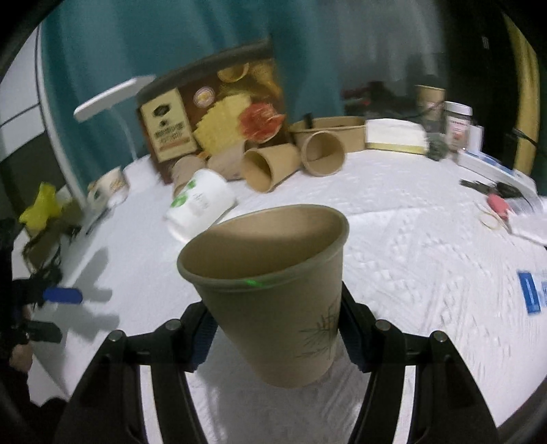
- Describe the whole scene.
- A tan, tapered container is held between two black gripper fingers over a white table. Behind it are several cups lying on their sides, a decorated brown board or box, and assorted small items. A teal curtain or wall and a dark glossy surface fill the background.
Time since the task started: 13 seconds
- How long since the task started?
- It has been 13 seconds since the task started.
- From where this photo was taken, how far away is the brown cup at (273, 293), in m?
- ~0.060 metres.
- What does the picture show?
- A black gripper holds a tan, tapered cup-like container above a cluttered white table.
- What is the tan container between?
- Two black gripper fingers
